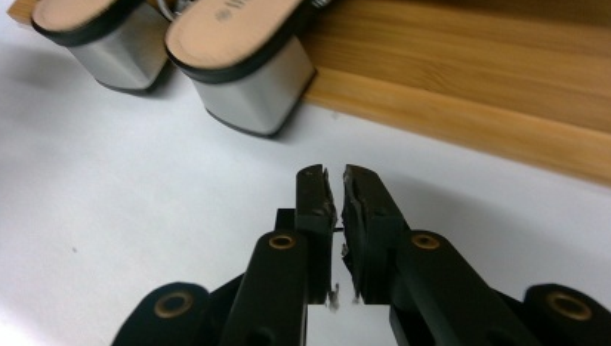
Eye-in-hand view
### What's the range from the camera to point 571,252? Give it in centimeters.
14

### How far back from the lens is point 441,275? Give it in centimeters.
6

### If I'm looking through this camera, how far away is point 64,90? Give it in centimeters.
23

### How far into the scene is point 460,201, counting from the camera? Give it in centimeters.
15

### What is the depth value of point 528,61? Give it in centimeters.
16

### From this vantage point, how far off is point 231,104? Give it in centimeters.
15

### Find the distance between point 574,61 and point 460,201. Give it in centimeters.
9

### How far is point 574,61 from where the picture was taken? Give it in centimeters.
16

